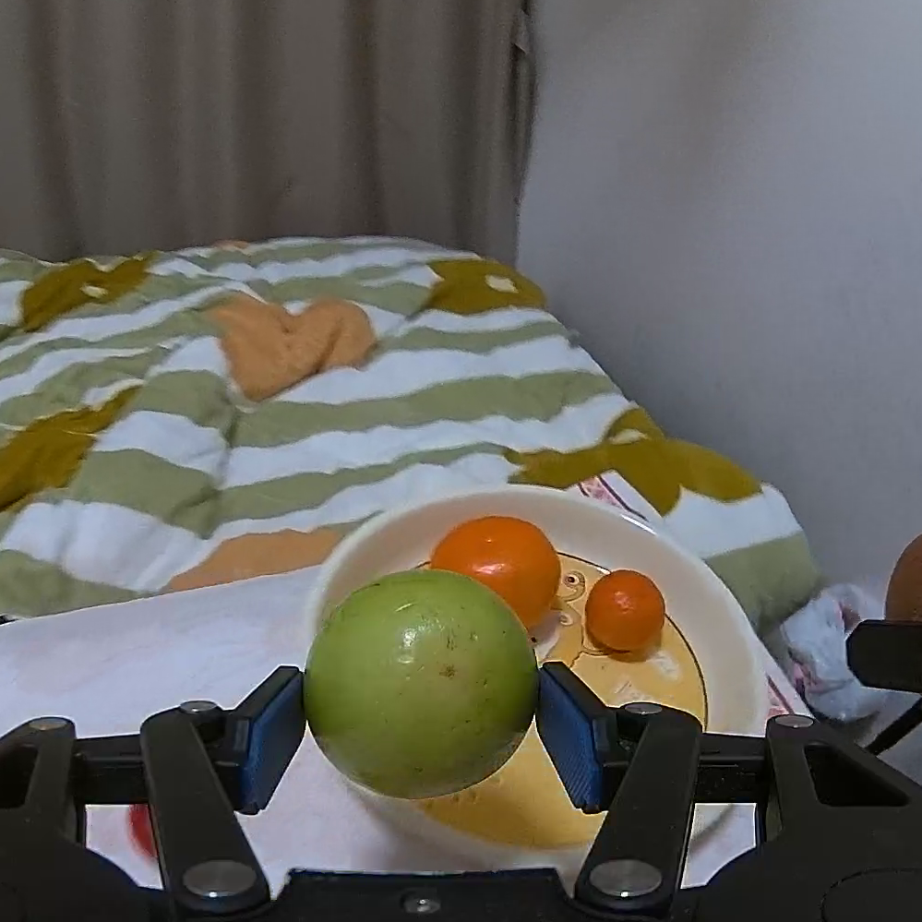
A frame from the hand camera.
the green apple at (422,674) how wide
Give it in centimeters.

Somewhere near 4.7cm.

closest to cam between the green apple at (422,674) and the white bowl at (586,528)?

the green apple

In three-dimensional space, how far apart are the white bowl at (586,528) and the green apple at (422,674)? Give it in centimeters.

The distance is about 23.7cm.

